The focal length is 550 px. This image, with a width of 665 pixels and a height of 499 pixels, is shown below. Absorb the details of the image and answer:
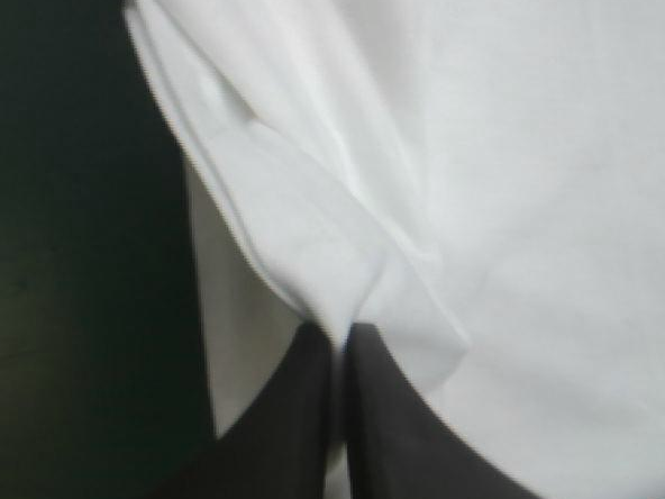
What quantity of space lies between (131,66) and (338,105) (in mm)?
64

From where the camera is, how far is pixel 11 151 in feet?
0.546

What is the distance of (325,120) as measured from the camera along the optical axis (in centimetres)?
17.0

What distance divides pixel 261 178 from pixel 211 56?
0.128 feet

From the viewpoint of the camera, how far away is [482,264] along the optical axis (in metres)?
0.193

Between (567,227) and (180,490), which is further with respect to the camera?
(567,227)

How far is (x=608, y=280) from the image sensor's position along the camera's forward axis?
0.205m

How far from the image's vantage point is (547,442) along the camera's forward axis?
208 mm

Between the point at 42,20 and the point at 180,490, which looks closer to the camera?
the point at 180,490

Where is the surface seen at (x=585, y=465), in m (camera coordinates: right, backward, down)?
(0.094, -0.212, 0.080)

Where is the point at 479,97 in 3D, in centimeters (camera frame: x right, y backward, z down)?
(5.0, -18.7, -5.2)

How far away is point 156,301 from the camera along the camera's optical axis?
180 mm

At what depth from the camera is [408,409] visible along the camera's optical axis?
84mm

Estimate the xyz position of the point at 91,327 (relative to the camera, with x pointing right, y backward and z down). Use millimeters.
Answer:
(-75, -177, 24)

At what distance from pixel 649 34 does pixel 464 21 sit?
71 mm

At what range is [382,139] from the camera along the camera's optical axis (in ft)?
0.579

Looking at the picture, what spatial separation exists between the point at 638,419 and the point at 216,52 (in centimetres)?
20.0

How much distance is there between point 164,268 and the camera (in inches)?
7.04

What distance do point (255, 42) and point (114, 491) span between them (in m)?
0.149

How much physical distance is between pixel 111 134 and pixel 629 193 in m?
0.180

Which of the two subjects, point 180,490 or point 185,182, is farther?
point 185,182
